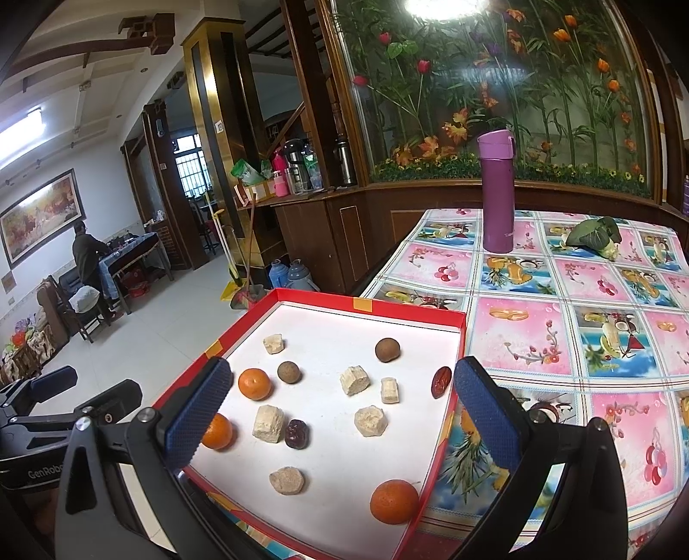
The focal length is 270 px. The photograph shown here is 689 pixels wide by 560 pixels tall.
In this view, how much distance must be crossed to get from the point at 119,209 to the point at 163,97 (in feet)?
7.201

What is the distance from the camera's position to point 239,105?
1.671 m

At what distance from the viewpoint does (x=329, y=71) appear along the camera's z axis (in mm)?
1305

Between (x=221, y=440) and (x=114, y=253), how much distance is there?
355.4 centimetres

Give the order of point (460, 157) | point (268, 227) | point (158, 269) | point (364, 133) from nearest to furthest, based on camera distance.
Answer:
point (460, 157), point (364, 133), point (268, 227), point (158, 269)

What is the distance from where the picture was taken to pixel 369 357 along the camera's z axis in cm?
26.9

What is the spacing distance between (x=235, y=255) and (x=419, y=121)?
1.831m

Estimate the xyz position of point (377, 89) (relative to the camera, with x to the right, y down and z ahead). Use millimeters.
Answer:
(201, -1071, 1162)

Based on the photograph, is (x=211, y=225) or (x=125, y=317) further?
(x=211, y=225)

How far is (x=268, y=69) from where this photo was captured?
10.169ft

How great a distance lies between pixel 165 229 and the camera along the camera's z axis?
3182 mm

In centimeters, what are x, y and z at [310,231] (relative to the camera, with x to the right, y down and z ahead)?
(-19.1, -32.7, 160.5)

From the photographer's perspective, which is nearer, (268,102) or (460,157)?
(460,157)

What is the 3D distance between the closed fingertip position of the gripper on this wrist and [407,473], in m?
0.118

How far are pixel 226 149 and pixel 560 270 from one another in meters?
2.122

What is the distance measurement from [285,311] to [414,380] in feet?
0.677

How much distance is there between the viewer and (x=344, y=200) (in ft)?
4.806

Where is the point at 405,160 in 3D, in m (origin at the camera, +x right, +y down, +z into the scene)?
(0.347, -0.672, 1.308)

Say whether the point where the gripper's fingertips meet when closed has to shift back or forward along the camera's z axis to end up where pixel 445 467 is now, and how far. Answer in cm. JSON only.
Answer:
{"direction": "forward", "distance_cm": 2.6}

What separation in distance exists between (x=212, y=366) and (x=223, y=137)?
2.129 meters

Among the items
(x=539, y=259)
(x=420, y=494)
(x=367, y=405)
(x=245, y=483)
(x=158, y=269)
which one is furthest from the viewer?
(x=158, y=269)

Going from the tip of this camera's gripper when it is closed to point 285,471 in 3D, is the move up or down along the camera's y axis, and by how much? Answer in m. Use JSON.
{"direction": "down", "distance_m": 0.101}

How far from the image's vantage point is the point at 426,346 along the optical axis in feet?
0.879

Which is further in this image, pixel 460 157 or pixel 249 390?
pixel 460 157

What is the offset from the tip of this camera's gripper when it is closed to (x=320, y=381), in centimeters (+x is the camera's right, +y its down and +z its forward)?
(-2.2, 5.9, 11.9)

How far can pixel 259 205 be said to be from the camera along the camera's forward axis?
1711mm

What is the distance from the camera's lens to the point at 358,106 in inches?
49.65
